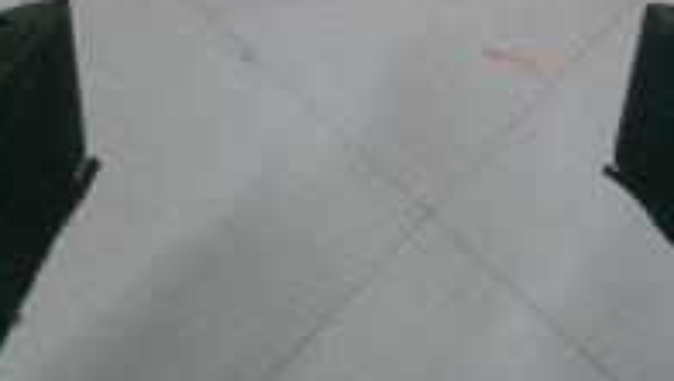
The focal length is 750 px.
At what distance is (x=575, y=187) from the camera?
0.15 m

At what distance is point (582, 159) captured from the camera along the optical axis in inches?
6.15

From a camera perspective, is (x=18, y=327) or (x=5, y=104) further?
(x=18, y=327)

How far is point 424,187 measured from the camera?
150 millimetres

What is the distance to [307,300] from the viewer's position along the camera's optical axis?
0.14 meters

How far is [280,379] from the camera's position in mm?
132

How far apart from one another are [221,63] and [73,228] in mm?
45

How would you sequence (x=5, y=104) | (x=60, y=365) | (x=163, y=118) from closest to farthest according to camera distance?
(x=5, y=104) < (x=60, y=365) < (x=163, y=118)

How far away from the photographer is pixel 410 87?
15.8 centimetres

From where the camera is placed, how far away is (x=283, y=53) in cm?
15.8

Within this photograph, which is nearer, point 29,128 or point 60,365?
point 29,128

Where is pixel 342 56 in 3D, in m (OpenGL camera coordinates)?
(0.001, 0.029, -0.159)

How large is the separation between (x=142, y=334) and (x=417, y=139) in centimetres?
6.6

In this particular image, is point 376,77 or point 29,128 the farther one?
point 376,77

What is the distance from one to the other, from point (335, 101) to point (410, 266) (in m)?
0.04

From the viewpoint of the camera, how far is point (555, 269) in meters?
0.15

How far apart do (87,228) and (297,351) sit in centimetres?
4.5

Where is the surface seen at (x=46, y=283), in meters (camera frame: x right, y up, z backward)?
(-0.052, -0.017, -0.133)

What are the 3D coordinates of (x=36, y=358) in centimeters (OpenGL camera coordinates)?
(-5.2, -2.9, -12.8)

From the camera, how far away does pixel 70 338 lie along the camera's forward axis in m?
0.13

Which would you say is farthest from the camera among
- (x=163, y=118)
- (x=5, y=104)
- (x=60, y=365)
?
(x=163, y=118)

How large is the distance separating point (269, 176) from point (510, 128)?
5.1cm
